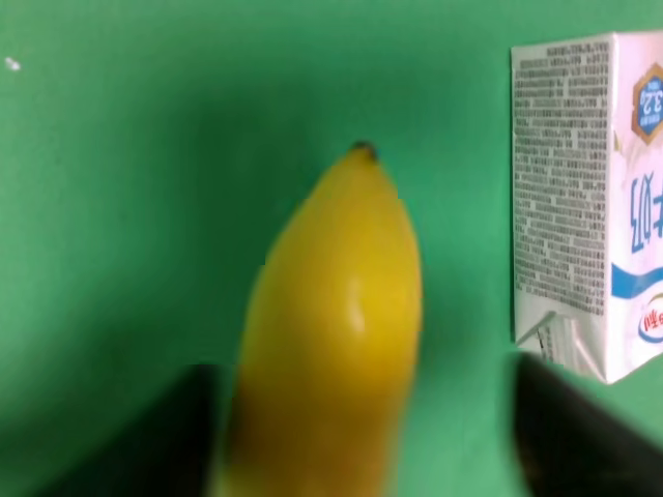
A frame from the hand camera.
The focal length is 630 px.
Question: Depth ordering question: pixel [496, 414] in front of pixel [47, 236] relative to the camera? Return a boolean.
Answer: False

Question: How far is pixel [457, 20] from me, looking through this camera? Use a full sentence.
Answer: The photo places pixel [457, 20] at a depth of 190mm.

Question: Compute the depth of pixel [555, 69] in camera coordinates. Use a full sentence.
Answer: The distance between the lens and pixel [555, 69] is 186mm.

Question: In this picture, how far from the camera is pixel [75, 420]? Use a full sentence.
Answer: The depth at pixel [75, 420] is 155mm.

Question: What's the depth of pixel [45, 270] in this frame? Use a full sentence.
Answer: The depth at pixel [45, 270] is 144mm.

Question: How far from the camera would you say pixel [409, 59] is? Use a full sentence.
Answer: The depth of pixel [409, 59] is 184mm.

